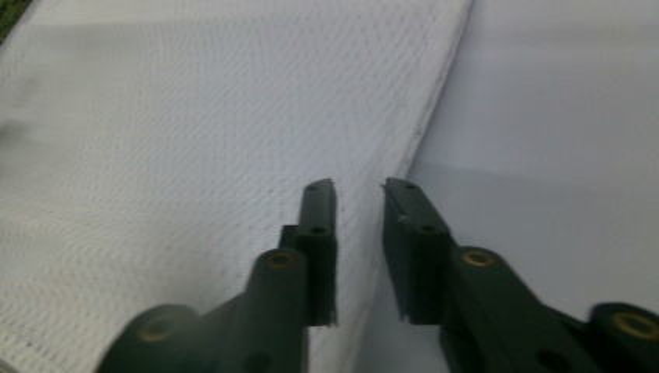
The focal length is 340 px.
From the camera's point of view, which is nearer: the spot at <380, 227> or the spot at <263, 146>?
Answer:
The spot at <380, 227>
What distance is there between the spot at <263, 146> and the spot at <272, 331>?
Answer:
127 millimetres
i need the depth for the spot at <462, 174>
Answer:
129 millimetres
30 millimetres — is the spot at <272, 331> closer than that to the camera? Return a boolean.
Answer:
False
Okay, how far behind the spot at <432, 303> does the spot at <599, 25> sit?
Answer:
55 millimetres
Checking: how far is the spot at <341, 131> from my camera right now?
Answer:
153 millimetres
